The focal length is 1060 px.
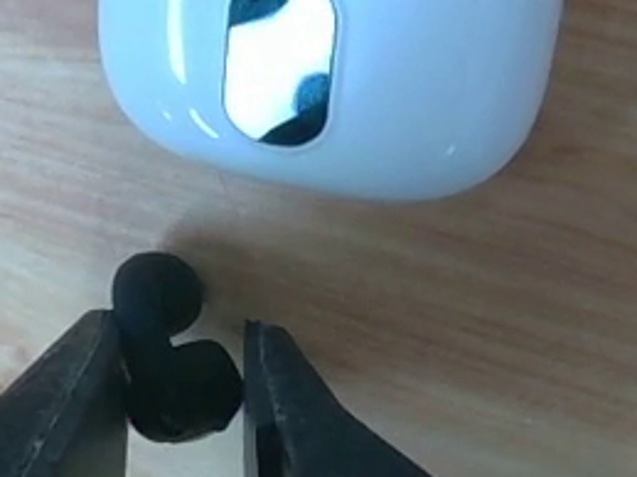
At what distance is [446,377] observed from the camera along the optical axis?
0.145 meters

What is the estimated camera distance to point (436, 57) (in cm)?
11.0

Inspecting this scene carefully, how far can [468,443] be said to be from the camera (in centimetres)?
14.7

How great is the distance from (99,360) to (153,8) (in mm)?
41

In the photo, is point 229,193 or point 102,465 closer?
point 102,465

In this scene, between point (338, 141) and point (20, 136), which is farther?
point (20, 136)

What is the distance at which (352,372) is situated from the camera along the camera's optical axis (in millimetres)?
150

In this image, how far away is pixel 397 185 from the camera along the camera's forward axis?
0.389 feet

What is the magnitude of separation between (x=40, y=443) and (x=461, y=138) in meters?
0.054

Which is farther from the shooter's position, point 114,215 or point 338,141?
point 114,215

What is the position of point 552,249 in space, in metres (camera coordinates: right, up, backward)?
(0.029, -0.001, -0.136)

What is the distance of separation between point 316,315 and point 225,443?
27 mm

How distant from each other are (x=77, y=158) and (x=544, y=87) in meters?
0.069

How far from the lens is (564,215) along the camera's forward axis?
0.440ft

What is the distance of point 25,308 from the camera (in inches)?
6.46

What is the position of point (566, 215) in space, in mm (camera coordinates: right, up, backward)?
(30, 3, -134)

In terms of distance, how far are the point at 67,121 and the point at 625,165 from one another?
0.077m

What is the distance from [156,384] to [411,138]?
4.9 centimetres

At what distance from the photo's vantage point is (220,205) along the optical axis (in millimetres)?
148

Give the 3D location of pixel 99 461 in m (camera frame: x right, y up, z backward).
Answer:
(-0.024, -0.025, -0.116)

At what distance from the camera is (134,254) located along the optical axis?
0.155m
